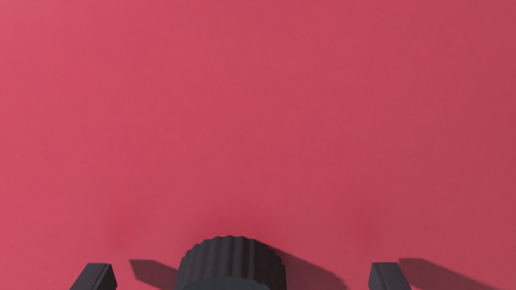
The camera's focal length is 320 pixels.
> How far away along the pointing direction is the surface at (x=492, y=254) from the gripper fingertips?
10mm.
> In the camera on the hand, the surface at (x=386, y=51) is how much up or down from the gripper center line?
85mm up.
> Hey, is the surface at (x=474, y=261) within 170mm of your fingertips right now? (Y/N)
Y.
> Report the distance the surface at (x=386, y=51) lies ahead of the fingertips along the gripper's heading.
7mm.
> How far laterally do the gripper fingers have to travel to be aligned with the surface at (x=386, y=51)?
45mm right.
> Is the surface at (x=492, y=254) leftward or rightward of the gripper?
Right.
